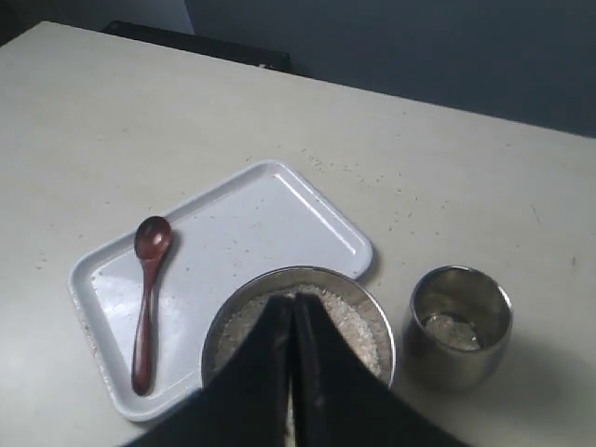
Pixel x=356, y=264 further away than pixel x=586, y=47?
=> no
Pixel x=352, y=221 further away than pixel x=58, y=100?
=> no
Pixel x=333, y=117 further away than pixel x=559, y=152?
=> yes
Pixel x=352, y=221 from pixel x=58, y=100, distance? (in millimetres) A rough figure will do. Leave out the unit.
=> 516
Does pixel x=27, y=116 fall at a range of less than 280 mm from the camera?
=> no
What's the straight distance from pixel x=27, y=116 over to pixel x=333, y=117? (in millimetres) A rough figure will do. Leave out the unit.
=> 460
